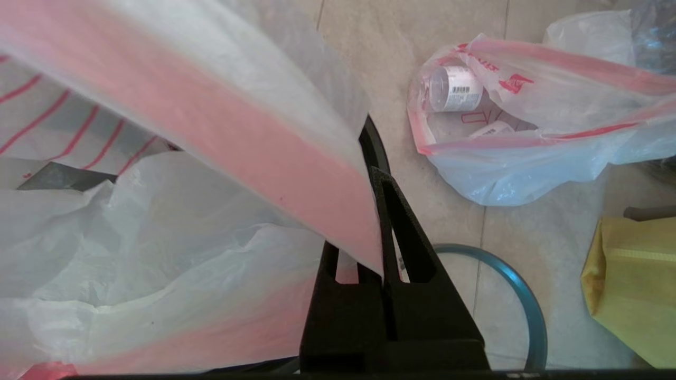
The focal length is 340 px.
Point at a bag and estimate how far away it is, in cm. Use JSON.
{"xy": [588, 107], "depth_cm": 33.9}
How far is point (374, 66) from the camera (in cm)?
52.3
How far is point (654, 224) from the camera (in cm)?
41.5
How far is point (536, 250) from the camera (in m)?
0.499
